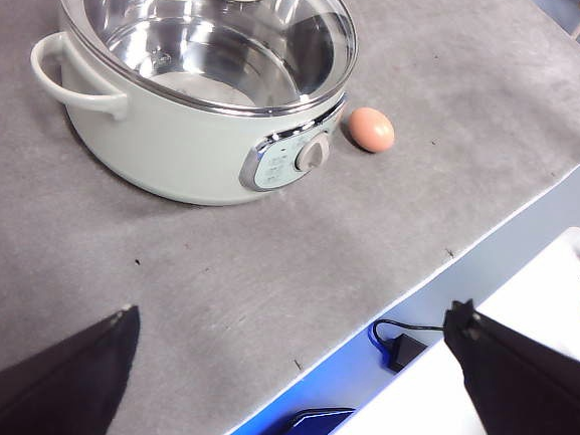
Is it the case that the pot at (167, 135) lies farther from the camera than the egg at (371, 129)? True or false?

false

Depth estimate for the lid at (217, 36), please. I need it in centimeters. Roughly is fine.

48 cm

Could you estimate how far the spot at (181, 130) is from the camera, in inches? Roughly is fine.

13 in

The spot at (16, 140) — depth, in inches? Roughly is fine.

16 in

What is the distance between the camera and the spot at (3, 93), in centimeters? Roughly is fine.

43 cm

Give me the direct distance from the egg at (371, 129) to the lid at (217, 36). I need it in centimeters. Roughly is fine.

20 cm

